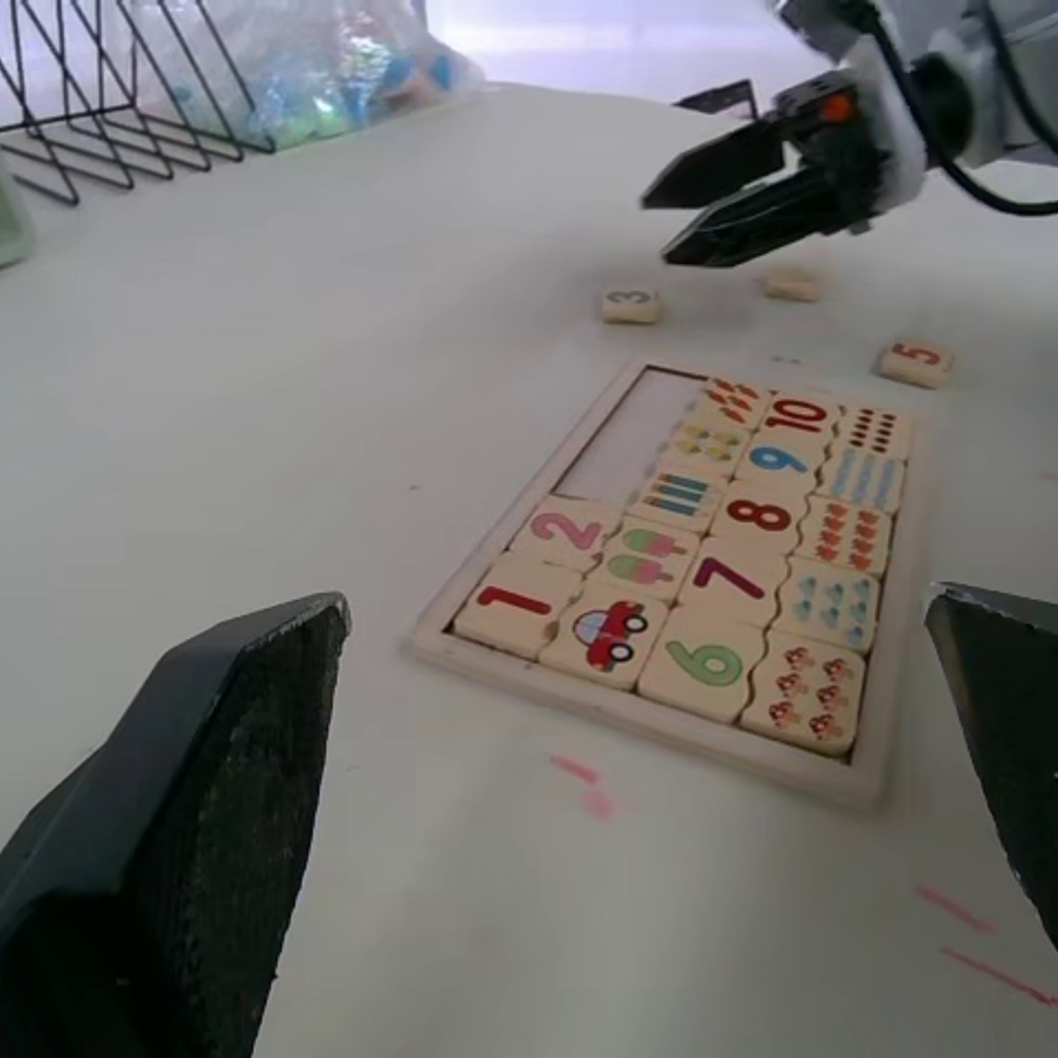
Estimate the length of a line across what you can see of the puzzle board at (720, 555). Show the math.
Actual size: about 13.0 cm
Edges: (525, 490), (910, 619)
Apparent size = sqrt((910 - 525)^2 + (619 - 490)^2) = 406 px
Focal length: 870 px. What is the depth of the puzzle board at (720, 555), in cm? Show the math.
Depth = focal length * actual size / apparent size = 870 * 13.0 / 406 = 27.9 cm
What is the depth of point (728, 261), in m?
0.388
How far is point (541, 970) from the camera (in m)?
0.172
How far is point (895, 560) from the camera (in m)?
0.278
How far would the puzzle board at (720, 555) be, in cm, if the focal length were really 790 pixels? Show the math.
Depth = focal length * actual size / apparent size = 790 * 13.0 / 406 = 25.3 cm
